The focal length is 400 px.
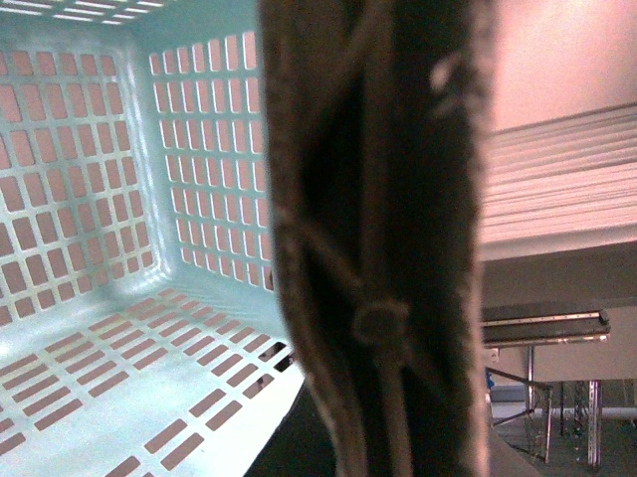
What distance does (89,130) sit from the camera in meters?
0.29

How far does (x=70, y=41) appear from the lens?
264 millimetres

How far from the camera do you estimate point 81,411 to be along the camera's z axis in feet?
0.79

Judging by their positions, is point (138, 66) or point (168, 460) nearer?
point (168, 460)

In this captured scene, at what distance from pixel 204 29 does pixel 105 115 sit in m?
0.10

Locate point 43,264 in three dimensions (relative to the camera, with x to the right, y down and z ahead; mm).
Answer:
(-197, 15, 283)

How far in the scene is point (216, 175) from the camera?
300 mm

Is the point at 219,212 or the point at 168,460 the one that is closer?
the point at 168,460

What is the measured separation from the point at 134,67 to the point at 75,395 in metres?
0.23

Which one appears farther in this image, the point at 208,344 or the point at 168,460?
the point at 208,344

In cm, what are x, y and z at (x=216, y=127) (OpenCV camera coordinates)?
(-7.3, -8.4, 28.4)

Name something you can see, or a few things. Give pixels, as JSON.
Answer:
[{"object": "brown-grey handle", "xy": [378, 249]}]

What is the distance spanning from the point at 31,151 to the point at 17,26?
0.07m

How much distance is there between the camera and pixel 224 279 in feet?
1.09

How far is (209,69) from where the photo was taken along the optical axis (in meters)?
0.27

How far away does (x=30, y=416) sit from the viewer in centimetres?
23.6

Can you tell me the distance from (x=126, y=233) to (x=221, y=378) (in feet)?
0.49

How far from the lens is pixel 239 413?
0.24 m
